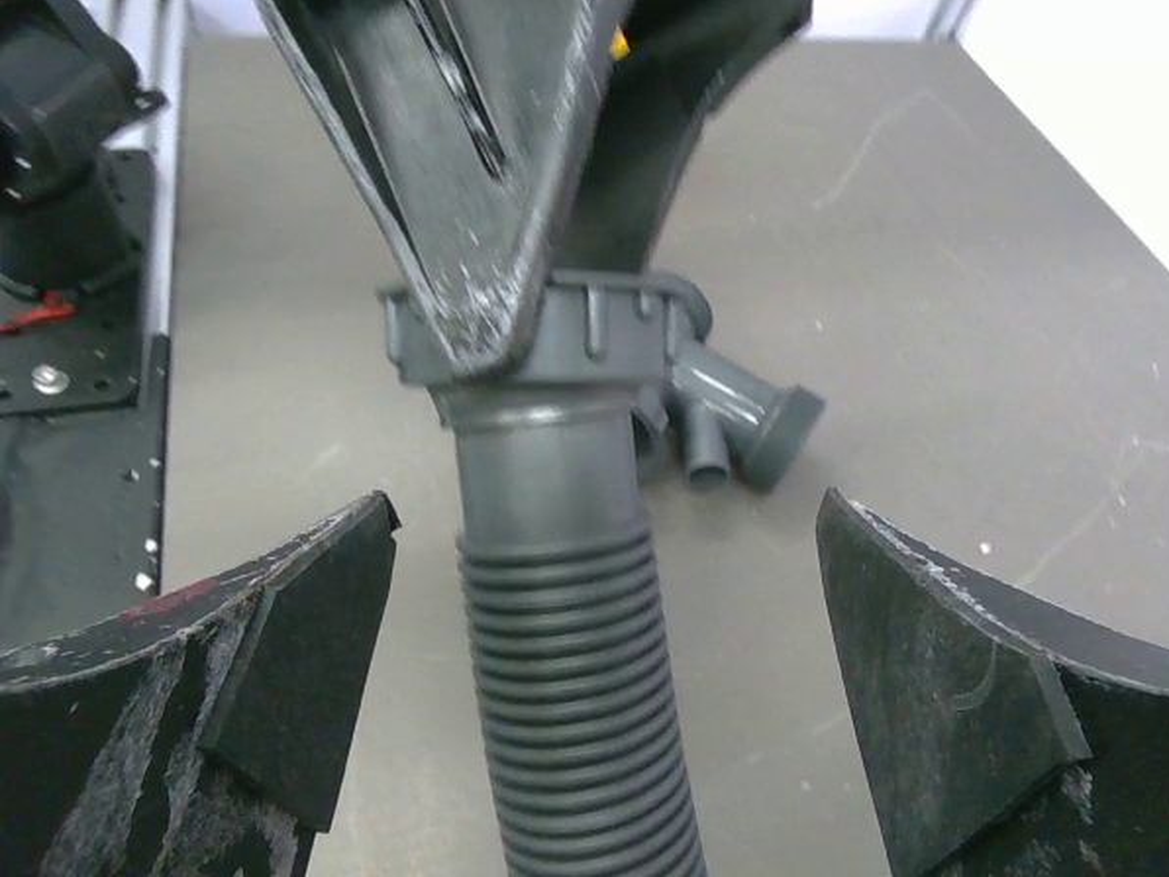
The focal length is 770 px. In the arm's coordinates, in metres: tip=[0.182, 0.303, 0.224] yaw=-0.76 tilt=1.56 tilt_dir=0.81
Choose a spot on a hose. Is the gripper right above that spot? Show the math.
Hose: at (579, 681)
Where the gripper would land: (607, 519)
Error right in the picture ≈ -0.002 m
Error up in the picture ≈ -0.025 m
Picture right, in the arm's axes = (cos(yaw), sin(yaw)) = (cos(-0.76), sin(-0.76)) = (0.725, -0.689)
Picture up, in the arm's axes = (-sin(yaw), cos(yaw)) = (0.689, 0.725)
Move = error right × picture right + error up × picture up = -0.002 × (0.725, -0.689) + (-0.025) × (0.689, 0.725) = (-0.019, -0.017) m
Goal = tip + move = (0.182, 0.303) + (-0.019, -0.017) = (0.163, 0.286) m
Length of the move = √((-0.019)² + (-0.017)²) = 0.025 m
Lined up (within 0.02 m)? 0.025 ≥ 0.02, so no
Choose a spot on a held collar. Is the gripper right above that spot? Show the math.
Held collar: at (569, 328)
Where the gripper would land: (607, 519)
Error right in the picture ≈ -0.012 m
Error up in the picture ≈ 0.024 m
Picture right, in the arm's axes = (cos(yaw), sin(yaw)) = (cos(-0.76), sin(-0.76)) = (0.725, -0.689)
Picture up, in the arm's axes = (-sin(yaw), cos(yaw)) = (0.689, 0.725)
Move = error right × picture right + error up × picture up = -0.012 × (0.725, -0.689) + 0.024 × (0.689, 0.725) = (0.008, 0.026) m
Goal = tip + move = (0.182, 0.303) + (0.008, 0.026) = (0.190, 0.329) m
Length of the move = √(0.008² + 0.026²) = 0.027 m
Lined up (within 0.02 m)? 0.027 ≥ 0.02, so no
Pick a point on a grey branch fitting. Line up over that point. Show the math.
Grey branch fitting: at (736, 416)
Where the gripper would land: (607, 519)
Error right in the picture ≈ 0.090 m
Error up in the picture ≈ 0.164 m
Picture right, in the arm's axes = (cos(yaw), sin(yaw)) = (cos(-0.76), sin(-0.76)) = (0.725, -0.689)
Picture up, in the arm's axes = (-sin(yaw), cos(yaw)) = (0.689, 0.725)
Move = error right × picture right + error up × picture up = 0.090 × (0.725, -0.689) + 0.164 × (0.689, 0.725) = (0.178, 0.057) m
Goal = tip + move = (0.182, 0.303) + (0.178, 0.057) = (0.360, 0.360) m
Length of the move = √(0.178² + 0.057²) = 0.187 m
Lined up before the move (within 0.02 m)? 0.187 ≥ 0.02, so no
